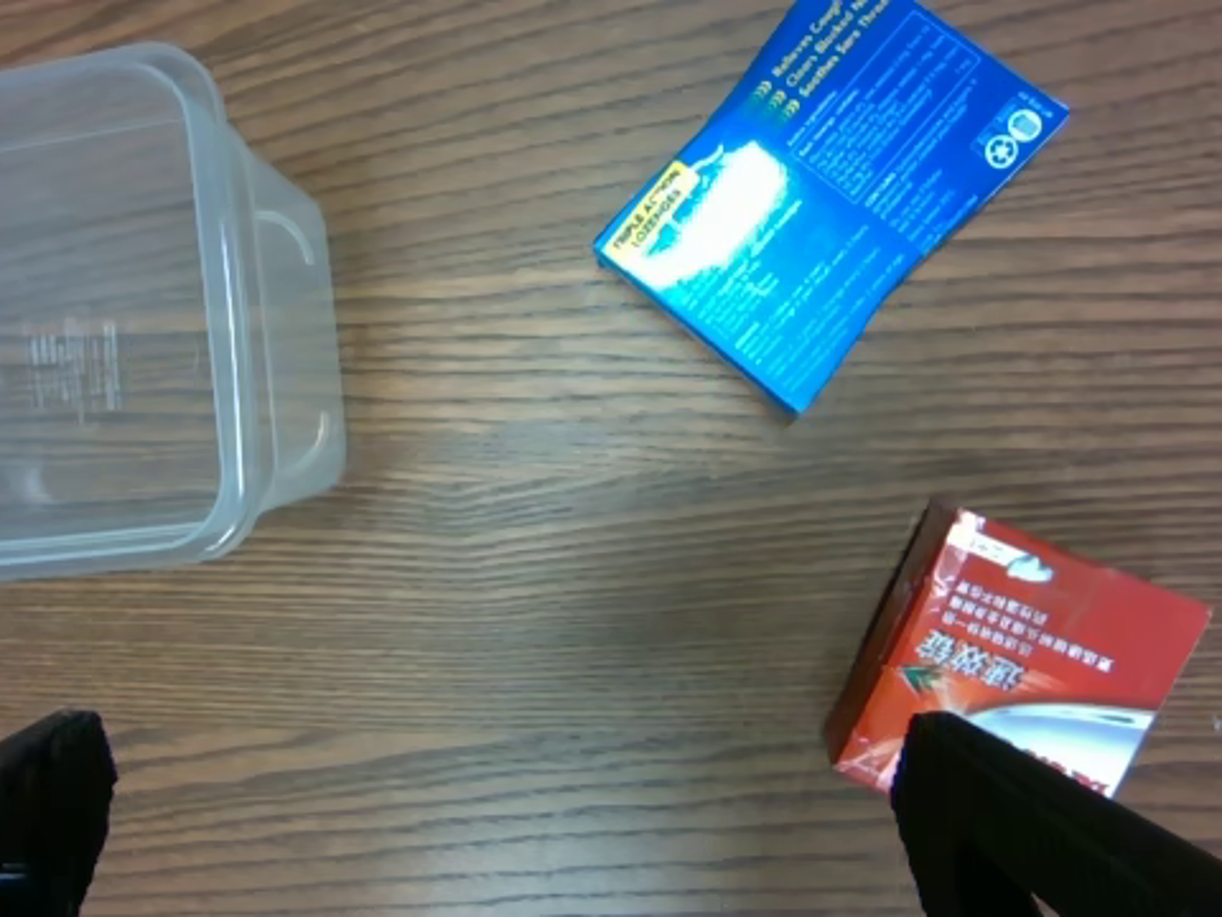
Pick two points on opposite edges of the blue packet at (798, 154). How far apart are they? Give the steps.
Real size ≈ 7.3 cm
Edges: (730, 97), (923, 259)
Size in pixels = √((923 - 730)² + (259 - 97)²) = 252 px
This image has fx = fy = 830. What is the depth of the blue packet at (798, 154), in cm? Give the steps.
Distance = focal length × real size / size in pixels = 830 × 7.3 / 252 = 24.0 cm
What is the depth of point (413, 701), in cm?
30.1
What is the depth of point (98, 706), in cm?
32.9
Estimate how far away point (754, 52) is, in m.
0.27
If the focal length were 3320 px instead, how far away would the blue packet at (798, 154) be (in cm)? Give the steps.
Distance = focal length × real size / size in pixels = 3320 × 7.3 / 252 = 96.2 cm
